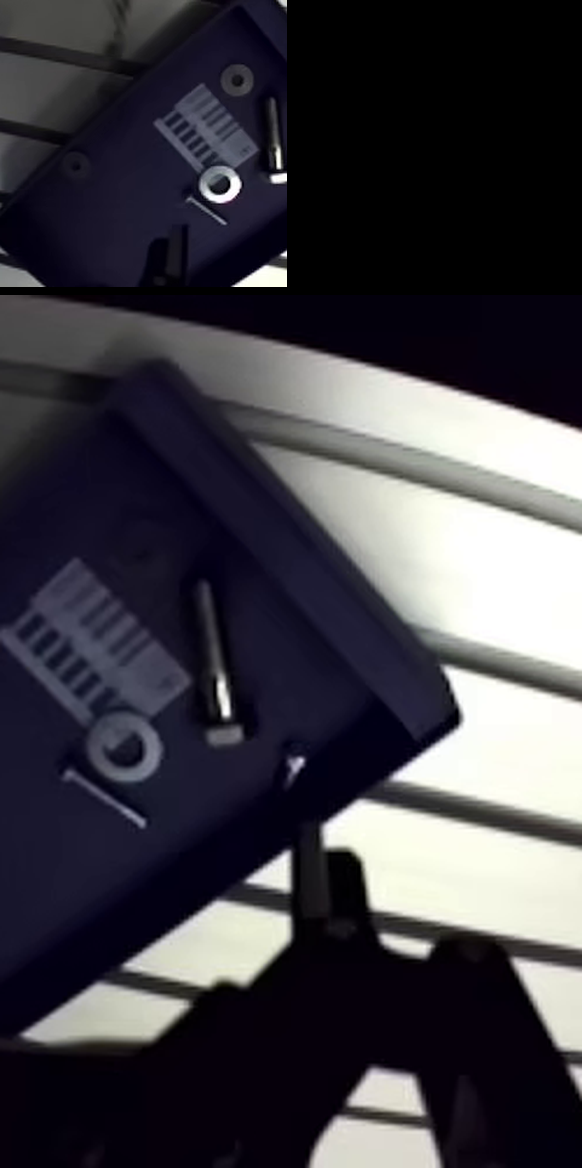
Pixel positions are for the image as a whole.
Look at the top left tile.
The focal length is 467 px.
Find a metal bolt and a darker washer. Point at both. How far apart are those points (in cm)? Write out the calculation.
Metal bolt: pixel (272, 138), depth ≈ 24.6 cm
Darker washer: pixel (236, 79), depth ≈ 24.2 cm
Gap across the image ≈ 3.7 cm
Depth gap = 24.6 − 24.2 = 0.4 cm
Total distance = √(gap across the image² + depth gap²) = √(3.7² + 0.4²) = 3.7 cm
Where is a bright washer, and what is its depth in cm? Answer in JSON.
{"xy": [222, 183], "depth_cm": 26.9}
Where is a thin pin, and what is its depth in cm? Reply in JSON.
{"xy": [207, 209], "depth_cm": 27.3}
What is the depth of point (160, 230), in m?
0.286
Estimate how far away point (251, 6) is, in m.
0.204
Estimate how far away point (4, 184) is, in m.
0.280
